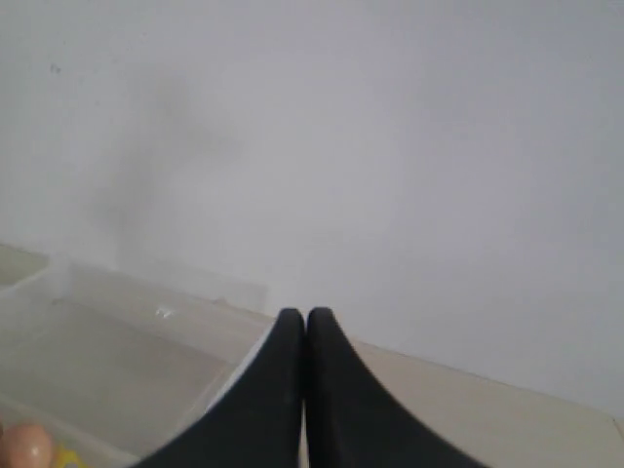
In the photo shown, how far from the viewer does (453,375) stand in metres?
0.69

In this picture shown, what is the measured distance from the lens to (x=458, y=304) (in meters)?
0.66

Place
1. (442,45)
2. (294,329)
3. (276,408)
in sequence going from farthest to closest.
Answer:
(442,45), (294,329), (276,408)

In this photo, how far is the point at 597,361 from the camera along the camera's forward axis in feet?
2.11

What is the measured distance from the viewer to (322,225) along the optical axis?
25.90 inches

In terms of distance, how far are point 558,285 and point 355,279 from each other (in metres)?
0.26

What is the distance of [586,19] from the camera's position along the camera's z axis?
499 mm

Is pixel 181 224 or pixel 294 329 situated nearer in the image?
pixel 294 329

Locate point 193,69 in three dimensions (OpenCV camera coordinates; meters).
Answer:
(-0.149, -0.184, 0.615)

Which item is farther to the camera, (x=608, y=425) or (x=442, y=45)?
(x=608, y=425)

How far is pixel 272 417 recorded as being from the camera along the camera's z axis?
2.83 inches

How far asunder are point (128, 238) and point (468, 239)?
495 mm

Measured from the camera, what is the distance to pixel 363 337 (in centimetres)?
71.5

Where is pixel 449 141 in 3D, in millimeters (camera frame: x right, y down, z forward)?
(167, -86, 576)

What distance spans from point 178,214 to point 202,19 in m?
0.27

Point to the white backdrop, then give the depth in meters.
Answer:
(409, 146), 0.589 meters

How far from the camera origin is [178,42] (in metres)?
0.61

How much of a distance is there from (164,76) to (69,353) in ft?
1.21
